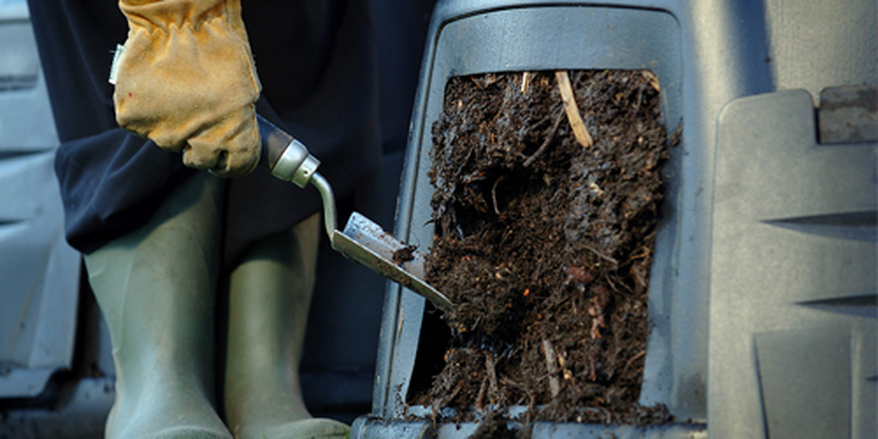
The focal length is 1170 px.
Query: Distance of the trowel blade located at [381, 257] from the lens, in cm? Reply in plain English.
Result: Measured from the camera, the trowel blade located at [381, 257] is 111.5 centimetres away.
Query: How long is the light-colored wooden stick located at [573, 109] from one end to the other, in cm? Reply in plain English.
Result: The estimated length of the light-colored wooden stick located at [573, 109] is 7.2 centimetres.
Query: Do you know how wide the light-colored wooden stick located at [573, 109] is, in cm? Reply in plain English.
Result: The breadth of the light-colored wooden stick located at [573, 109] is about 1.3 centimetres.
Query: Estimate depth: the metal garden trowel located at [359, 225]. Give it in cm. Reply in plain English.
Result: In camera coordinates, the metal garden trowel located at [359, 225] has a depth of 115.5 centimetres.
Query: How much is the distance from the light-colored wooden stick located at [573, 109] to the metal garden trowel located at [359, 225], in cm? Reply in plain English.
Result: The Euclidean distance from the light-colored wooden stick located at [573, 109] to the metal garden trowel located at [359, 225] measures 24.8 centimetres.
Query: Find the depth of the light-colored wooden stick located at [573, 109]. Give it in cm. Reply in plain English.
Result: Measured from the camera, the light-colored wooden stick located at [573, 109] is 105.6 centimetres away.
